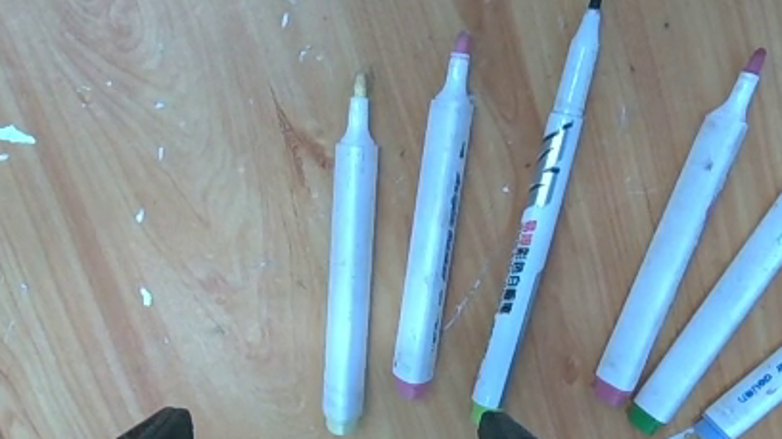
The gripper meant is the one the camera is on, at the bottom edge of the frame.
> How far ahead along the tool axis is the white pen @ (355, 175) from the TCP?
9.7 cm
